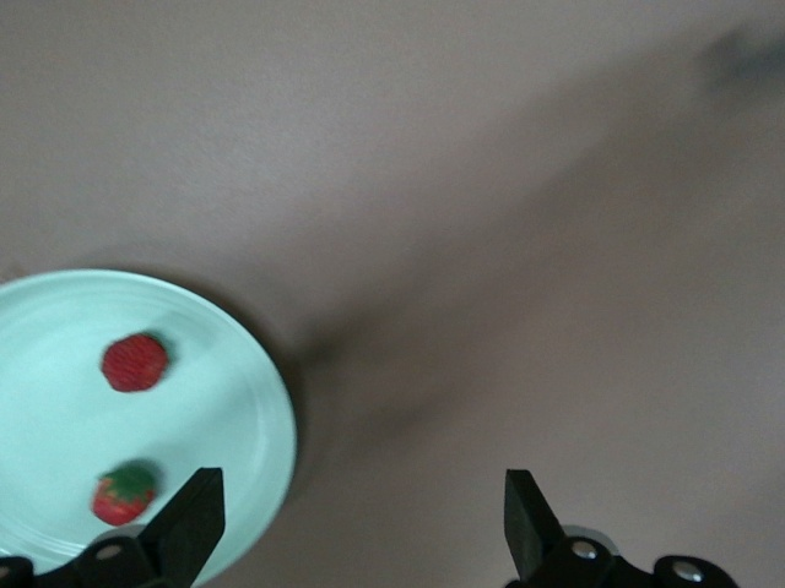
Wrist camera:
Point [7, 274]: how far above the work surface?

0 centimetres

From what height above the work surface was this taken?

29 centimetres

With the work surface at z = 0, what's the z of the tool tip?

14 centimetres

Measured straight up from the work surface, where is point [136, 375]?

3 centimetres

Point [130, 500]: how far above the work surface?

3 centimetres

